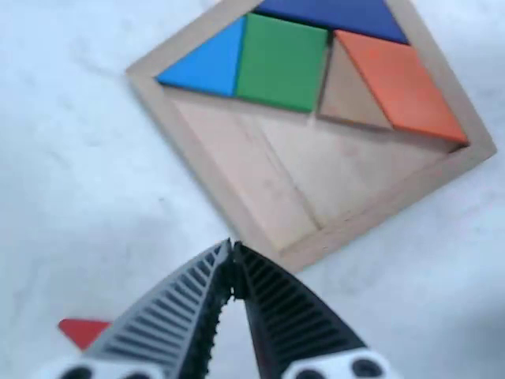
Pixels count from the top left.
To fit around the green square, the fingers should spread 3.6 cm.
